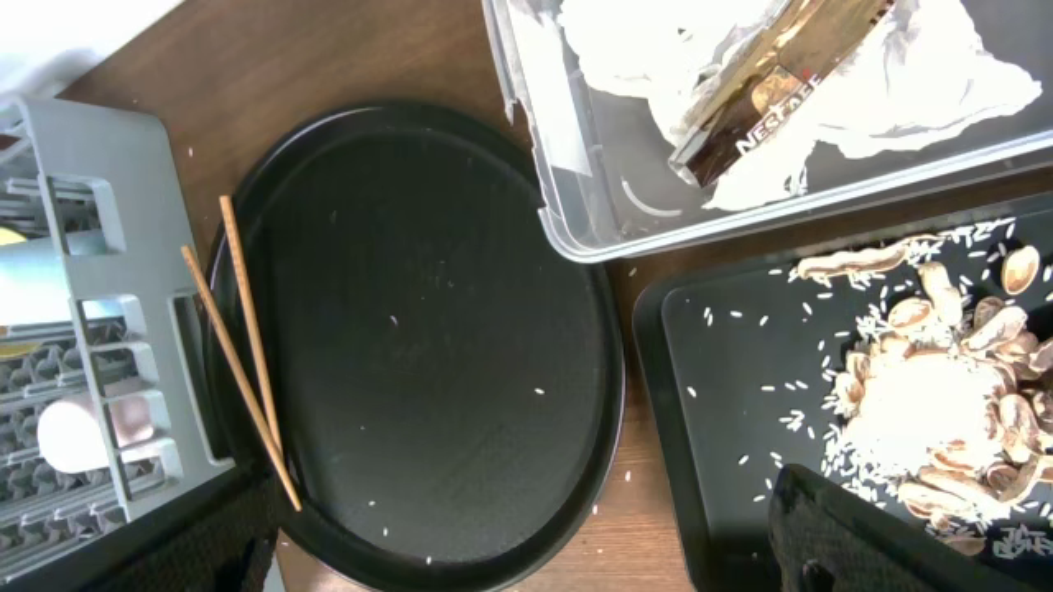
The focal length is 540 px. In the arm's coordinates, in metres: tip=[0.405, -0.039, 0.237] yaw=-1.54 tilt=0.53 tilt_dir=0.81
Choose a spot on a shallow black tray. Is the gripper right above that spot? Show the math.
Shallow black tray: at (726, 359)
Spot straight below the gripper: (677, 331)
Error right in the picture ≈ 0.029 m
Error up in the picture ≈ -0.015 m
Picture right, in the arm's axes = (cos(yaw), sin(yaw)) = (cos(-1.54), sin(-1.54)) = (0.031, -1.000)
Picture up, in the arm's axes = (-sin(yaw), cos(yaw)) = (1.000, 0.031)
Move = error right * picture right + error up * picture up = 0.029 * (0.031, -1.000) + (-0.015) * (1.000, 0.031) = (-0.014, -0.029) m
Goal = tip + move = (0.405, -0.039) + (-0.014, -0.029) = (0.391, -0.068) m
Length of the move = sqrt((-0.014)^2 + (-0.029)^2) = 0.032 m
Lined up (within 0.02 m)? 0.032 >= 0.02, so no
